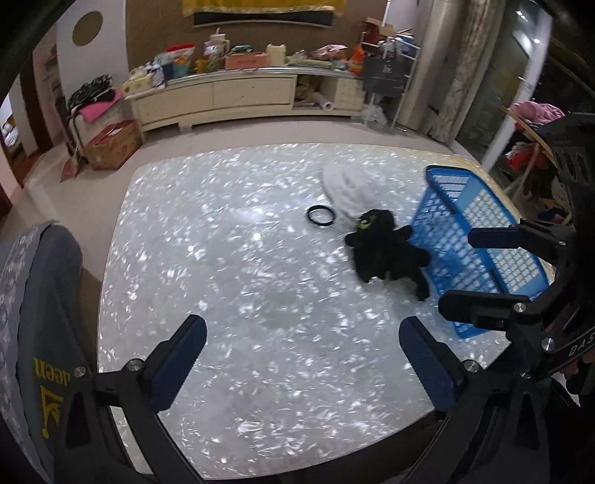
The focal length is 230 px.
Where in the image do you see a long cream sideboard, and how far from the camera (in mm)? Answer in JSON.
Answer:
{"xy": [223, 97], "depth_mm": 1224}

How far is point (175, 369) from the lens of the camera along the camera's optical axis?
2.88 inches

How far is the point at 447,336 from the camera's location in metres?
0.283

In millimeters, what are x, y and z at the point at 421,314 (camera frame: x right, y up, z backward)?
(184, -97, -302)

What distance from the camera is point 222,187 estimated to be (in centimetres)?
40.1

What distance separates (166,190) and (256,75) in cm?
129.1

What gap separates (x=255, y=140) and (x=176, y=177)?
1.046m

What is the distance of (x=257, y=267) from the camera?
1.039 feet

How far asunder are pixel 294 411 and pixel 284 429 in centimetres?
2.6

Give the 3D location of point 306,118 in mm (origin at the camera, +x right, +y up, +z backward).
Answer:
(46, 1017, -1571)

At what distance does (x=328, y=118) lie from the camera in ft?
5.349

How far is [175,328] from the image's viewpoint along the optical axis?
249mm

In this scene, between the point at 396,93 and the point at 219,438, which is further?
the point at 396,93

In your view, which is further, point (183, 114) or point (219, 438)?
point (183, 114)

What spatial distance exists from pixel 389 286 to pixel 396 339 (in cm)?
8.3

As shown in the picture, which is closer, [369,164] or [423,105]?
[369,164]

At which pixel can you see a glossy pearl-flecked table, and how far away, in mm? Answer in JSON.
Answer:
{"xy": [260, 261], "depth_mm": 324}

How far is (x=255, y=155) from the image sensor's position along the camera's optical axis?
0.471m

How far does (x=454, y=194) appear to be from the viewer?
0.350 metres
